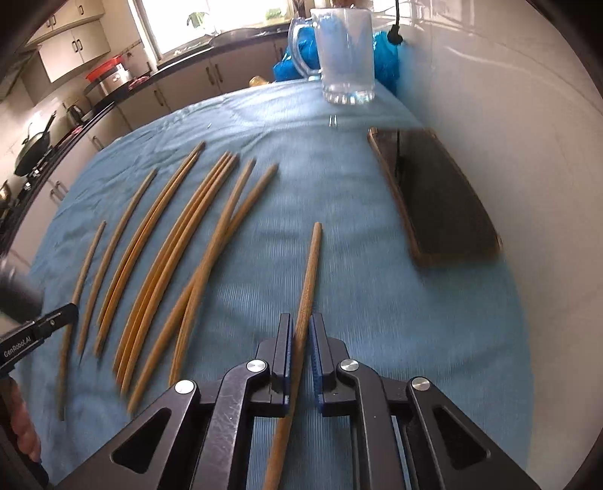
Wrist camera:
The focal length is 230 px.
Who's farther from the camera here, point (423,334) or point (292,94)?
Point (292,94) sits farther back.

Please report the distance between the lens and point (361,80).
Depth: 0.245 m.

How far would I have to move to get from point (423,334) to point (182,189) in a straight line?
The distance is about 0.250 m.

